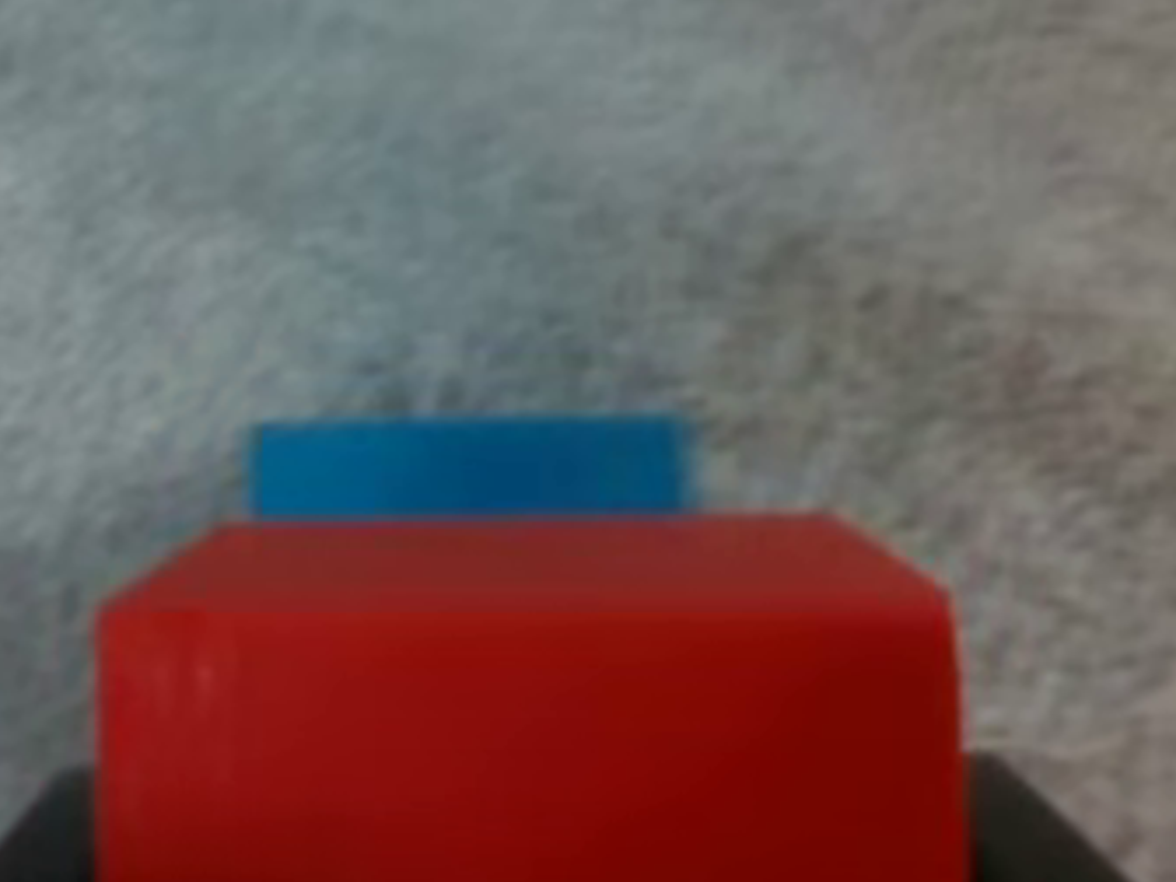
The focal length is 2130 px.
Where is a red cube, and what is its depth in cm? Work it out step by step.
Position in the image: (495, 817)
Edges: (99, 817), (964, 817)
Size in the image = 964 - 99 = 865 px
Physical size ≈ 3.8 cm
Depth = focal length · physical size / size in the image = 2130 · 3.8 / 865 = 9.4 cm
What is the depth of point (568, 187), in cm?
22.8
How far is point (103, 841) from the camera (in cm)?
9.7
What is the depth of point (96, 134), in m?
0.230
